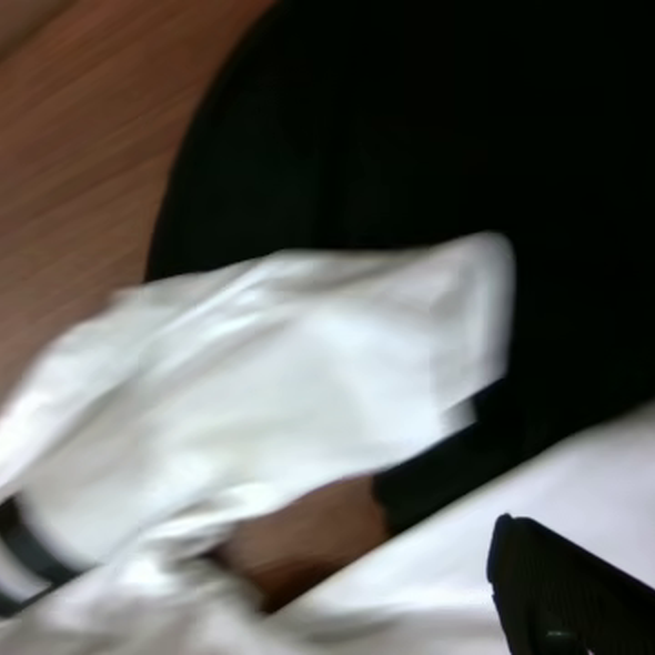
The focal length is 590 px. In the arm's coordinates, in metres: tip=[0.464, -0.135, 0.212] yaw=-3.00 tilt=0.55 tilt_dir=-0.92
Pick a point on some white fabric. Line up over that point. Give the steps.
White fabric: at (264, 375)
Spot straight below the gripper: (369, 414)
Error right in the picture ≈ -0.051 m
Error up in the picture ≈ 0.018 m
Picture right, in the arm's axes = (cos(yaw), sin(yaw)) = (cos(-3.00), sin(-3.00)) = (-0.990, -0.141)
Picture up, in the arm's axes = (-sin(yaw), cos(yaw)) = (0.141, -0.990)
Move = error right × picture right + error up × picture up = -0.051 × (-0.990, -0.141) + 0.018 × (0.141, -0.990) = (0.053, -0.011) m
New position = tip + move = (0.464, -0.135) + (0.053, -0.011) = (0.517, -0.146) m
Length of the move = √(0.053² + (-0.011)²) = 0.054 m
Lined up already (within 0.02 m)? 0.054 ≥ 0.02, so no
